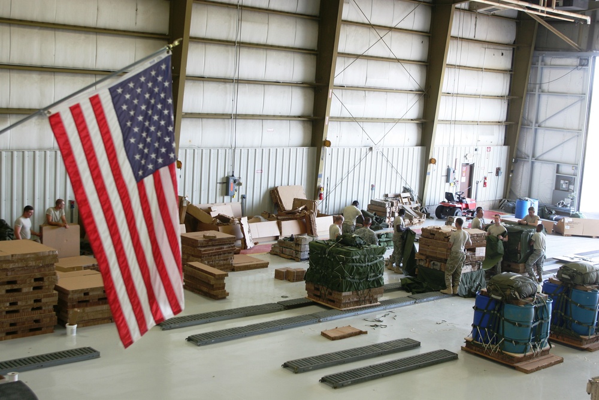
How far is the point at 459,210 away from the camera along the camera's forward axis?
84.4 ft

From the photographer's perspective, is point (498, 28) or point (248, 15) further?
point (498, 28)

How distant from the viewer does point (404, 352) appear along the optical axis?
11.7 m

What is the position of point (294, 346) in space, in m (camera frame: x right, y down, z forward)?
(-0.09, 2.52, 11.55)

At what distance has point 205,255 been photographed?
1545 centimetres

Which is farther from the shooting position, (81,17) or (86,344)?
(81,17)

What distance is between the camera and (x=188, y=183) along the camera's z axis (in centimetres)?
1953

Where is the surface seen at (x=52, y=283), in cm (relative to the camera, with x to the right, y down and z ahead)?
(-419, 142, 1141)

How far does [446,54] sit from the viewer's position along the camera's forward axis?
25.5 m

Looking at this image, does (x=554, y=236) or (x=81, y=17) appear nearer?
(x=81, y=17)

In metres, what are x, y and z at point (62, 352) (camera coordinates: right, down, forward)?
(-3.71, 2.38, 10.54)

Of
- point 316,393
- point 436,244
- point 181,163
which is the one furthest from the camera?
point 181,163

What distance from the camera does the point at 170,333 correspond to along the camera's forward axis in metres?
11.8

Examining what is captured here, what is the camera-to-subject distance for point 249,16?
797 inches

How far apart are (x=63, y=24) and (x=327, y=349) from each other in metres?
10.7

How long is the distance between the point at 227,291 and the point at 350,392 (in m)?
5.32

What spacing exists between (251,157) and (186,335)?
393 inches

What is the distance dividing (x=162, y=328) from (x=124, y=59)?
8891 millimetres

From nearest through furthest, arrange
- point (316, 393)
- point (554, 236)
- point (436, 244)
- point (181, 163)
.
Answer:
point (316, 393) < point (436, 244) < point (181, 163) < point (554, 236)

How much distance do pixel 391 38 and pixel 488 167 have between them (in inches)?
334

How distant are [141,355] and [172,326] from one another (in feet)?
4.50

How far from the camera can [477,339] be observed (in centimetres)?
1162

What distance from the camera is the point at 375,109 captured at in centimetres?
2466
